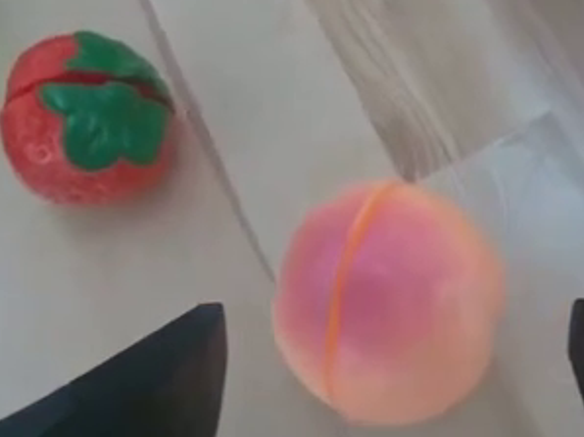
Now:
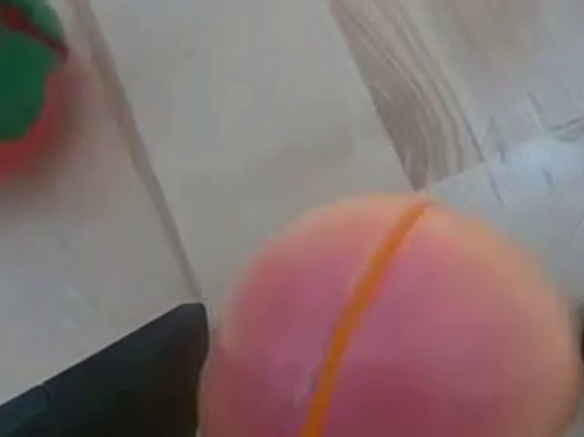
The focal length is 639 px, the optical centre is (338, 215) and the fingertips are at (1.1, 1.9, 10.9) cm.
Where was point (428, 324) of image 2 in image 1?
[404, 246]
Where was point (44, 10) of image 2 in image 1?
[160, 85]
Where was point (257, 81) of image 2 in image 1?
[297, 119]
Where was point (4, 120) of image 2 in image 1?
[141, 153]
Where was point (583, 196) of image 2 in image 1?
[519, 181]
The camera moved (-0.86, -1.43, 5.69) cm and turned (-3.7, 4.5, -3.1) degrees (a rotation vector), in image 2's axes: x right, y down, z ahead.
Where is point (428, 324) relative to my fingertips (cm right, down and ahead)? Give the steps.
Match in image 1: (404, 246)
Lens distortion: small
With the camera's turn undone = (404, 246) rotated by (3.7, -4.5, 3.1) degrees = (353, 207)
Disparity in y = 207 - 324 = -117 px
Pixels from centre = 207 - 215 = -8 px
Depth = (focal length * move down - pixels from centre * move ahead) / disparity = (639 * (-1.43) - (-8) * 5.69) / (-117) = (-913.77 - (-45.52)) / (-117) = -868.25 / (-117) = 7.4 cm
Right of the camera = (x - centre x) * depth / focal length = (428 - 338) * 7.4 / 639 = 1.0 cm
Down from the camera = (y - centre y) * depth / focal length = (324 - 215) * 7.4 / 639 = 1.3 cm
Offset = (right, down, depth) - fingertips = (1.0, 1.3, 7.4) - (1.1, 1.9, 10.9) = (-0.1, -0.6, -3.5) cm
If I closed now, would that point be between the fingertips? maybe
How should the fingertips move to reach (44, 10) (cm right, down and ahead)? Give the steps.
Match in image 1: (160, 85)
Lens distortion: small
With the camera's turn undone = (160, 85) rotated by (3.7, -4.5, 3.1) degrees = (110, 26)
Disparity in x = 110 - 44 = 66 px
Pixels from centre = 110 - 338 = -228 px
Depth = (focal length * move right - pixels from centre * move ahead) / disparity = (639 * (-0.86) - (-228) * 5.69) / 66 = (-549.54 - (-1297.32)) / 66 = 747.78 / 66 = 11.3 cm
Right of the camera = (x - centre x) * depth / focal length = (44 - 338) * 11.3 / 639 = -5.2 cm
Down from the camera = (y - centre y) * depth / focal length = (10 - 215) * 11.3 / 639 = -3.6 cm
Offset = (right, down, depth) - fingertips = (-5.2, -3.6, 11.3) - (1.1, 1.9, 10.9) = (-6.3, -5.5, 0.4) cm
If I closed now, would that point be between the fingertips? no
